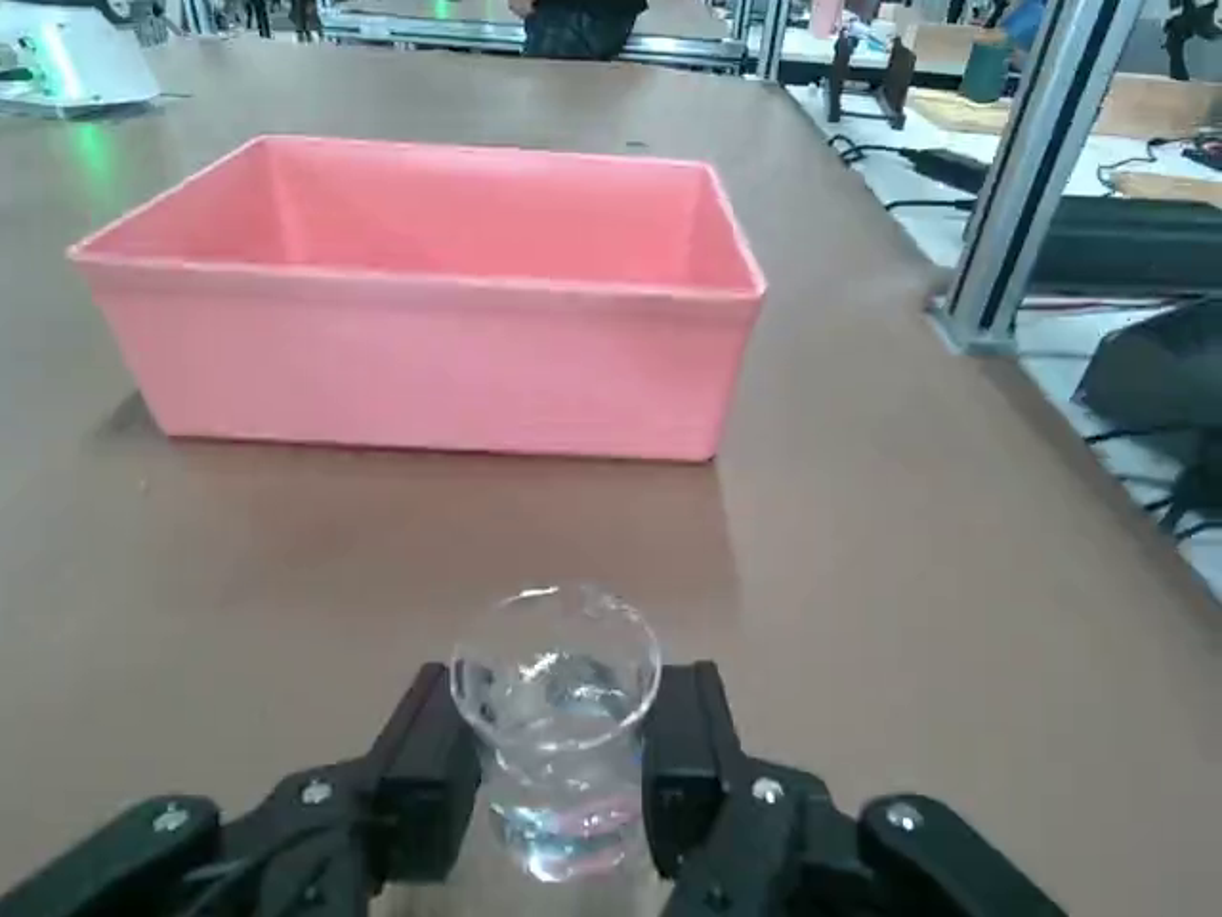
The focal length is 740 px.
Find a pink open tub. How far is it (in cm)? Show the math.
Location: (422, 362)
Endpoints: (87, 278), (756, 314)
Size in pixels = √((756 - 87)² + (314 - 278)²) = 670 px
True size ≈ 30.4 cm
Distance = focal length · true size / size in pixels = 740 · 30.4 / 670 = 33.6 cm
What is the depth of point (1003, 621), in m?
0.328
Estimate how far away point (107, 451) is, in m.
0.380
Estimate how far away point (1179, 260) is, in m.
0.660
